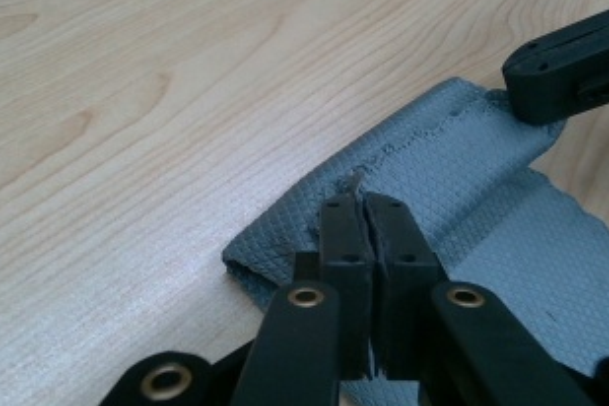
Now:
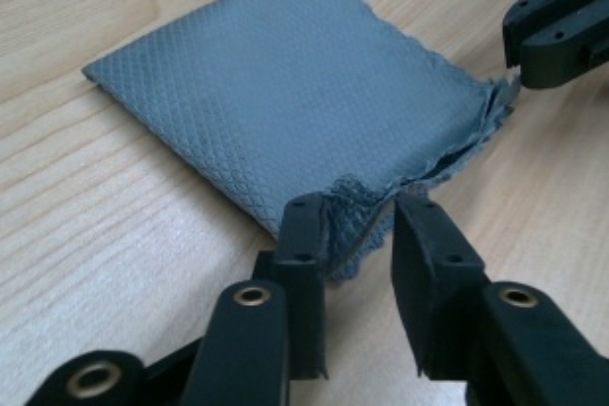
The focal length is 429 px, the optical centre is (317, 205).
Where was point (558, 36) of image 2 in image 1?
moved
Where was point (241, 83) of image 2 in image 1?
hidden
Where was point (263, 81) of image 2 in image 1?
hidden
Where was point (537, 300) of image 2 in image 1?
on the gripper
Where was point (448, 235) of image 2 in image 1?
on the gripper
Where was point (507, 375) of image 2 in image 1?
on the gripper
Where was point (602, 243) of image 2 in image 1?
out of view
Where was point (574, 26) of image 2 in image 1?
moved
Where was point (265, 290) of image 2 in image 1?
on the gripper
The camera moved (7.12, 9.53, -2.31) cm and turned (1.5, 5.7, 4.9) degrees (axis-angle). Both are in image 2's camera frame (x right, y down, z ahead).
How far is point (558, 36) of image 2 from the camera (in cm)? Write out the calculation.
Same point in image 1: it moved, so can't triangulate
Depth ≈ 15.0 cm
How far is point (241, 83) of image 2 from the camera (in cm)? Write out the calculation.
Same point in image 1: hidden, so can't triangulate
Depth ≈ 16.1 cm
